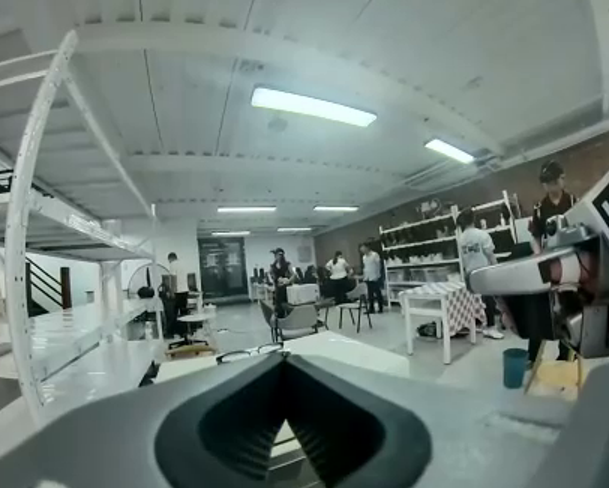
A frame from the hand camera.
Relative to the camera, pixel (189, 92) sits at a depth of 1.71 meters.
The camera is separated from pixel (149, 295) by 2.27 meters.
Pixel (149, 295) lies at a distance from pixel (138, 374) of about 1.47 meters.
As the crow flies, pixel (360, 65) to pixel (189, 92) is 1.60 meters.
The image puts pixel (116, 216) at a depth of 1.78 meters.
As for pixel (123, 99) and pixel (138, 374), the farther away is pixel (123, 99).
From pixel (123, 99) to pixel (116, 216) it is 1.16 meters.
